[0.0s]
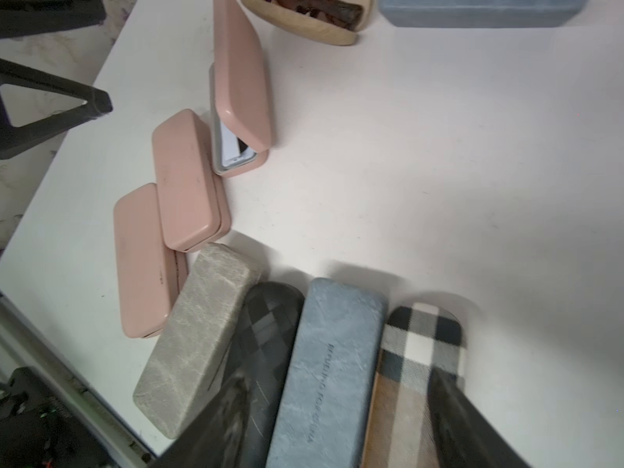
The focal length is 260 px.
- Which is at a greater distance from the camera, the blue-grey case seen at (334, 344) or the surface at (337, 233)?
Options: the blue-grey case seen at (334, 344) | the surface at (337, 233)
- the surface at (337, 233)
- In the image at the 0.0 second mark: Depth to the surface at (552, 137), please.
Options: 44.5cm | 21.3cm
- 21.3cm
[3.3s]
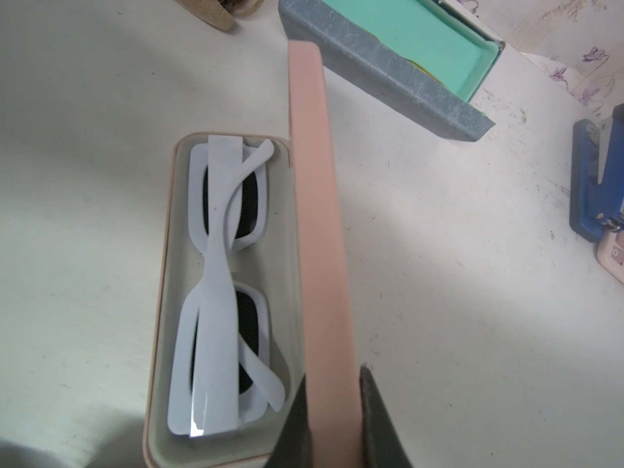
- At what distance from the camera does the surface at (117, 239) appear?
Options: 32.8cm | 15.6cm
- 15.6cm
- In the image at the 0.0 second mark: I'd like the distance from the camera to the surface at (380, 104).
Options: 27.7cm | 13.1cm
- 27.7cm
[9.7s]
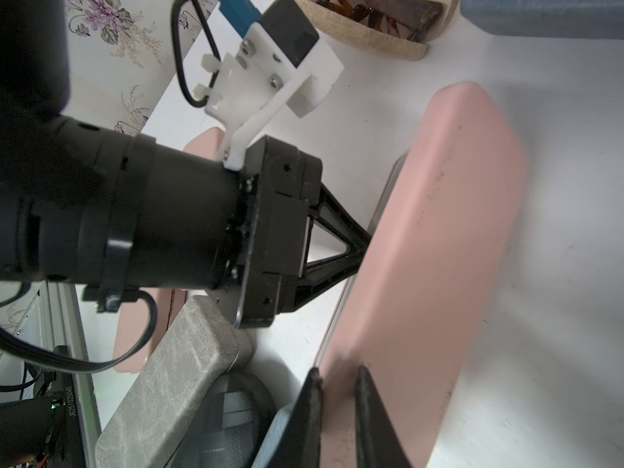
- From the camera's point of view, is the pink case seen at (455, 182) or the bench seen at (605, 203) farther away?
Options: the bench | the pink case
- the bench
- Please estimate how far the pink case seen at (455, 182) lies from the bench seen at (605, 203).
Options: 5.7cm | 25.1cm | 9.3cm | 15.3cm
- 9.3cm
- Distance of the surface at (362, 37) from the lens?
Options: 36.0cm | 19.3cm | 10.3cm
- 19.3cm
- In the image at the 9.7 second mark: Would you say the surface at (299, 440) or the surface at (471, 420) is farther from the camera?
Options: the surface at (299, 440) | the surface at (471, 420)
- the surface at (471, 420)
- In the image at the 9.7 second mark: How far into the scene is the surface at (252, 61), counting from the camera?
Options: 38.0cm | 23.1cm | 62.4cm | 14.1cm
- 14.1cm
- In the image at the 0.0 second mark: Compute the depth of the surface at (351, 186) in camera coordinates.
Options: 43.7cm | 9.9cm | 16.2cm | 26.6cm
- 26.6cm
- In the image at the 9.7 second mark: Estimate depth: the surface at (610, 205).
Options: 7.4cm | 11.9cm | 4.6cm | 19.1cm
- 11.9cm
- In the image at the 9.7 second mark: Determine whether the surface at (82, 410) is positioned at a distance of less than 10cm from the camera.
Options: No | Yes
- No
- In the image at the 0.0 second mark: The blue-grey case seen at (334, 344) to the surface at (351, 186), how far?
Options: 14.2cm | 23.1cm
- 14.2cm
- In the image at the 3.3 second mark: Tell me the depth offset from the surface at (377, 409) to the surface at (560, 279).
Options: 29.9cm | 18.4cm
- 18.4cm
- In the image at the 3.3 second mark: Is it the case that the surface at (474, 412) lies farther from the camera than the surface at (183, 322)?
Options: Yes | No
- Yes
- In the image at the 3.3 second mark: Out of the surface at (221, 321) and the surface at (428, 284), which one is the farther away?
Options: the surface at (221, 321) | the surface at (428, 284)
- the surface at (428, 284)
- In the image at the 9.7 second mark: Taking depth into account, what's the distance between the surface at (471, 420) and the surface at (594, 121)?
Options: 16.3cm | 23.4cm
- 16.3cm
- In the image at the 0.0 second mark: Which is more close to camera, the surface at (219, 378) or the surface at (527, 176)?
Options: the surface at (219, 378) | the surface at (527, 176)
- the surface at (527, 176)
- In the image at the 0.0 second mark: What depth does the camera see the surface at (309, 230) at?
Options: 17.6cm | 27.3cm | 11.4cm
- 27.3cm
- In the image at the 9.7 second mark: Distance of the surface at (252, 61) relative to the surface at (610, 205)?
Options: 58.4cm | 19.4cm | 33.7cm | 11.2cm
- 19.4cm
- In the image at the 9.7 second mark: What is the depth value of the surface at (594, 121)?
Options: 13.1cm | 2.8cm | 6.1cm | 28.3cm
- 13.1cm
